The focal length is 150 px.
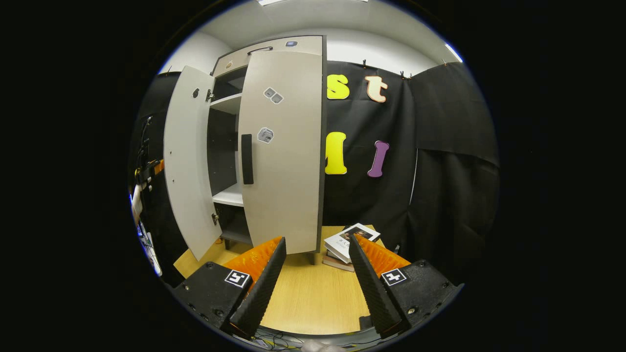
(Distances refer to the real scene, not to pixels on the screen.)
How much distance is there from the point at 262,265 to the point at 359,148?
1070 millimetres

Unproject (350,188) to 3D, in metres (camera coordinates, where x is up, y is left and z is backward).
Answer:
(-0.010, -0.283, -1.101)

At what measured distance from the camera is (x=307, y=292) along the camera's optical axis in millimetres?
420

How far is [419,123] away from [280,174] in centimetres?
128.0

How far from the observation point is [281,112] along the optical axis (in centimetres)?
37.5

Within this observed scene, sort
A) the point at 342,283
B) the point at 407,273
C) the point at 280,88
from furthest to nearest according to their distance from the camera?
the point at 342,283
the point at 280,88
the point at 407,273

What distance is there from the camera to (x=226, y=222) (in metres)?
0.62

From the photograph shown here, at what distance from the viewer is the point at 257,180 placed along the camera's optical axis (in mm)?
432

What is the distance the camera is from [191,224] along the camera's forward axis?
393 mm

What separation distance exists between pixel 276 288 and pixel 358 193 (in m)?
0.94

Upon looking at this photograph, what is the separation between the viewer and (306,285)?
1.518ft

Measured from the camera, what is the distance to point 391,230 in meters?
1.21

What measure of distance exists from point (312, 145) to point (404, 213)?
119.8 centimetres

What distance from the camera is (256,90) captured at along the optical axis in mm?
333

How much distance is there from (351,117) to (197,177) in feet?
3.40

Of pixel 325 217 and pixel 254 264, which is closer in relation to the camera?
pixel 254 264

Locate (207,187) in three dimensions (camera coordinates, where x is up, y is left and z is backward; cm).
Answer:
(0.4, 44.2, -49.2)

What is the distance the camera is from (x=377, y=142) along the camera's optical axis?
1.00m

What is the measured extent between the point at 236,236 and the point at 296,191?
0.39 metres

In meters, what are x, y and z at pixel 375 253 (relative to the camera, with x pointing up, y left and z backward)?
(-0.063, -0.053, -0.104)

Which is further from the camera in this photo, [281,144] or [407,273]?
[281,144]

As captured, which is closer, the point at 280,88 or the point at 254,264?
the point at 254,264

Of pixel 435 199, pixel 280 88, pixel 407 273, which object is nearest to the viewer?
pixel 407 273
